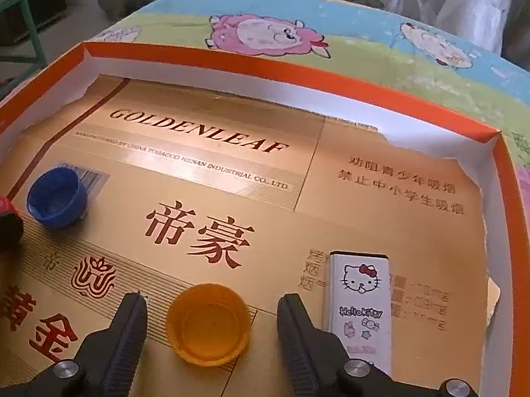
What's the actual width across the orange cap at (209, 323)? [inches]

1.2 in.

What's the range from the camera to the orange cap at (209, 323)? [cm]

12.3 cm.

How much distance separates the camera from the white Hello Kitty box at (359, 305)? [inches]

4.5 in.

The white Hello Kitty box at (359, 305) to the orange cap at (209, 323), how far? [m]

0.055 m.

